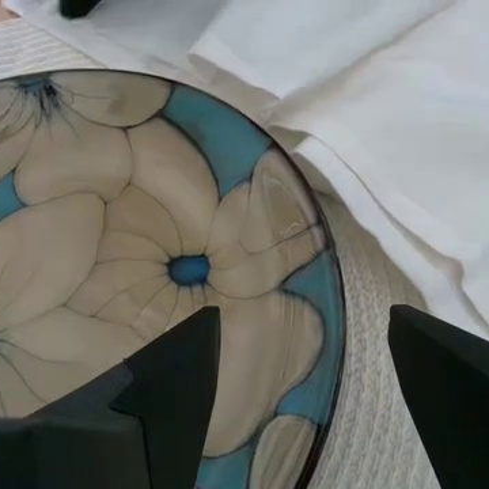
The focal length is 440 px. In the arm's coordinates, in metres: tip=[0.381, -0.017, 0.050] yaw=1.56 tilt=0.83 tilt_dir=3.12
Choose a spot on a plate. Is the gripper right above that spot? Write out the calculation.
Plate: pixel (296, 340)
Spot straight below the gripper: (298, 355)
Error right in the picture ≈ 0.000 m
Error up in the picture ≈ 0.005 m
Picture right, in the arm's axes = (cos(yaw), sin(yaw)) = (cos(1.56), sin(1.56)) = (0.011, 1.000)
Picture up, in the arm's axes = (-sin(yaw), cos(yaw)) = (-1.000, 0.011)
Move = error right × picture right + error up × picture up = 0.000 × (0.011, 1.000) + 0.005 × (-1.000, 0.011) = (-0.005, 0.000) m
Target = tip + move = (0.381, -0.017) + (-0.005, 0.000) = (0.376, -0.017) m
Distance to move = √((-0.005)² + 0.000²) = 0.005 m
Lined up (within 0.02 m)? 0.005 < 0.02, so yes
